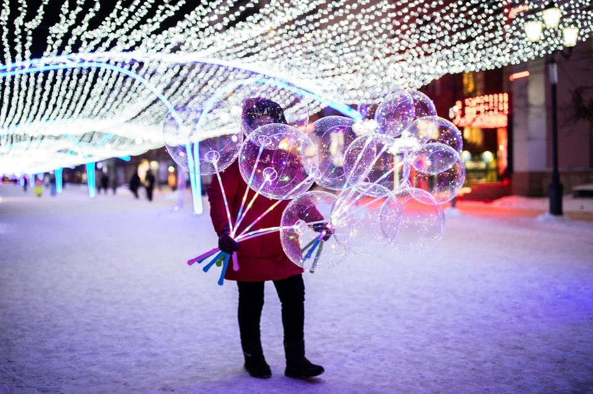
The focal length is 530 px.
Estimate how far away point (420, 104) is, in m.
4.42
